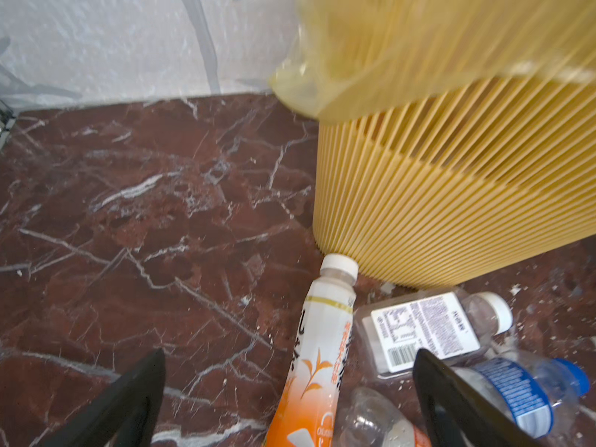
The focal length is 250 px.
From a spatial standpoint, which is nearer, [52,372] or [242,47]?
[52,372]

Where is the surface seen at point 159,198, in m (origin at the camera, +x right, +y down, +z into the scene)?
(-0.198, -0.034, 0.352)

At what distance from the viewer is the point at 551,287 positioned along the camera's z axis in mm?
324

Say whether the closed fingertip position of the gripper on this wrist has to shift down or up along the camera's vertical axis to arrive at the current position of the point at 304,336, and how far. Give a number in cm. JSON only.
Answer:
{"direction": "down", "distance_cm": 4.7}

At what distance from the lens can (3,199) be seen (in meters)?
0.34

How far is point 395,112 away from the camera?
0.12 m

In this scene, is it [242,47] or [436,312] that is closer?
[436,312]

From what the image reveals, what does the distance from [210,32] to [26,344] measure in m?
0.47

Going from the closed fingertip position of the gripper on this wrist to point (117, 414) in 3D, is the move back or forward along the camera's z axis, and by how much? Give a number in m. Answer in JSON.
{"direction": "back", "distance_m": 0.025}

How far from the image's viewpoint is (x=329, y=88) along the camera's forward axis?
0.454 feet

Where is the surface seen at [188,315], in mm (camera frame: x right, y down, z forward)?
(-126, 98, 283)

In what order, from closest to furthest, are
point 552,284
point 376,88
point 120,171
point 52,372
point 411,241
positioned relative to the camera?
point 376,88, point 411,241, point 52,372, point 552,284, point 120,171

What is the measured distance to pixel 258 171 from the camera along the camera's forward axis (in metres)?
0.38

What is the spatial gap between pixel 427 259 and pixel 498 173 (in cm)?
12.3

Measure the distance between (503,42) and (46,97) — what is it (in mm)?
649

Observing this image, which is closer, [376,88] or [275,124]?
[376,88]

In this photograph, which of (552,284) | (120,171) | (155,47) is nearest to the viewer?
(552,284)

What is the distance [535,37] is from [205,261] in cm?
31.6

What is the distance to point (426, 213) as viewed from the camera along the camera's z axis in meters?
0.17

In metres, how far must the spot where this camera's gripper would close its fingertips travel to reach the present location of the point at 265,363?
0.20

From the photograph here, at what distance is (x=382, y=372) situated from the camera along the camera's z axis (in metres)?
0.23

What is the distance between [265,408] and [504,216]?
0.25 meters

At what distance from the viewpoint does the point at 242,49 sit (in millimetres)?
435

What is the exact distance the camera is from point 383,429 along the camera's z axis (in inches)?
8.40

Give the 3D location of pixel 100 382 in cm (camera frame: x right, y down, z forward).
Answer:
(-20.2, 15.2, 24.9)

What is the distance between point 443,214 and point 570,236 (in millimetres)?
80

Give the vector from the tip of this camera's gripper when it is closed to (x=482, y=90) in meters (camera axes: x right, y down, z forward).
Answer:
(0.074, -0.098, 0.003)
